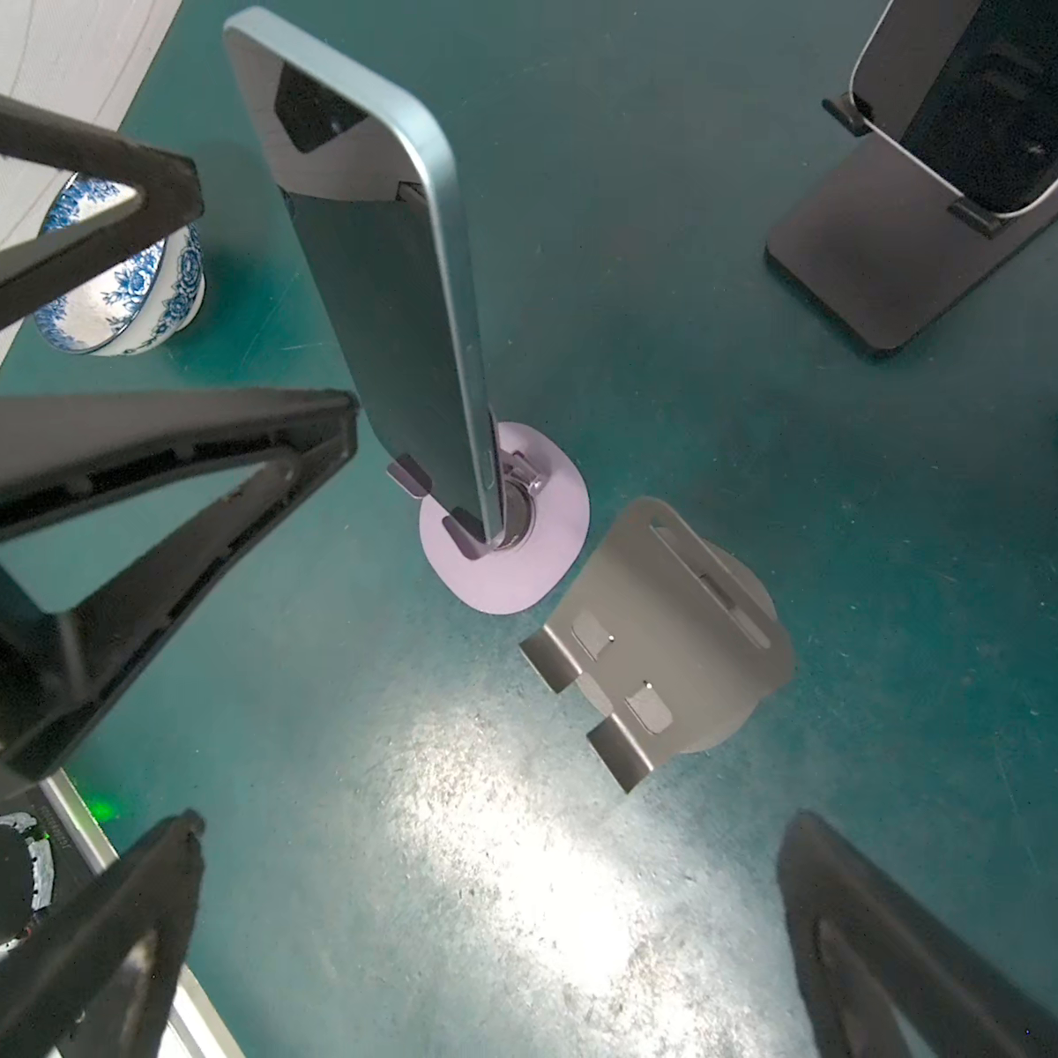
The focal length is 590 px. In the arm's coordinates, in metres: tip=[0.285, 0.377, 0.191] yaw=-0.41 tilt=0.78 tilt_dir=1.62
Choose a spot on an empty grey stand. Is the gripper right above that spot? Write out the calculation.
Empty grey stand: pixel (657, 632)
Going straight down, the gripper lands at: (620, 743)
Gap right in the picture: about 0.017 m
Gap up in the picture: about 0.033 m
Picture right, in the arm's axes = (cos(yaw), sin(yaw)) = (cos(-0.41), sin(-0.41)) = (0.917, -0.399)
Picture up, in the arm's axes = (-sin(yaw), cos(yaw)) = (0.399, 0.917)
Move = gap right * picture right + gap up * picture up = 0.017 * (0.917, -0.399) + 0.033 * (0.399, 0.917) = (0.029, 0.023) m
Target = tip + move = (0.285, 0.377) + (0.029, 0.023) = (0.314, 0.400) m
Length of the move = sqrt(0.029^2 + 0.023^2) = 0.037 m
Lined up (within 0.02 m)? 0.037 >= 0.02, so no
